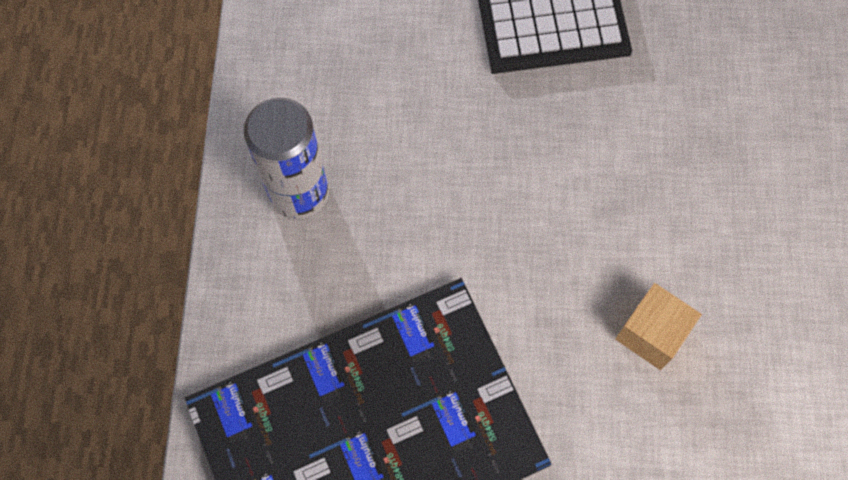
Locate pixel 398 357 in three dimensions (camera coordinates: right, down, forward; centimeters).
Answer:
(-2.1, 9.6, 82.1)

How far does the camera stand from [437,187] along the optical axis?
0.89 m

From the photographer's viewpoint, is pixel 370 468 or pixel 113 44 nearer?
pixel 370 468

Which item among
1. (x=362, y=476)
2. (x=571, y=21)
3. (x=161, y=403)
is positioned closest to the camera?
(x=362, y=476)

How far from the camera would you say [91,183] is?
1.84 metres

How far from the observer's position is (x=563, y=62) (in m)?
0.92

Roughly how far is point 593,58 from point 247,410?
1.442ft

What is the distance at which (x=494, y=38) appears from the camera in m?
0.92

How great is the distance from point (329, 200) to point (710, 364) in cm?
35.3

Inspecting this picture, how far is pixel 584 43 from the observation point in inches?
36.13

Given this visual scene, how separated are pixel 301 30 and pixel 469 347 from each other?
0.34 m

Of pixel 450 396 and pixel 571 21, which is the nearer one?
pixel 450 396

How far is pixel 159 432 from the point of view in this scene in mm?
1690

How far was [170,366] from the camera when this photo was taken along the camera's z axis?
1728 millimetres

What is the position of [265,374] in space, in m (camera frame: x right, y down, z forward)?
(-0.129, 0.109, 0.817)

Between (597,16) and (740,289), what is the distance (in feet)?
0.92

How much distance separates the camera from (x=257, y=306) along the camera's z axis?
33.64 inches
